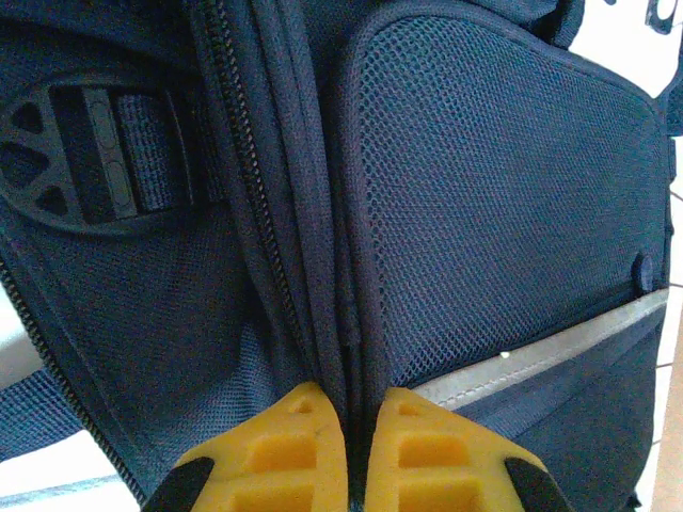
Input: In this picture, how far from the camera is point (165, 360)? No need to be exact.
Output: roughly 110 millimeters
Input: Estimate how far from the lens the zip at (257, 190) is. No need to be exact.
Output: roughly 91 millimeters
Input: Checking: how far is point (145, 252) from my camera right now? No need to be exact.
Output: roughly 106 millimeters
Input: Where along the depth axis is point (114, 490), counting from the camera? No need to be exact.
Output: roughly 136 millimeters
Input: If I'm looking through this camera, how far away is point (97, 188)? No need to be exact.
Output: roughly 98 millimeters
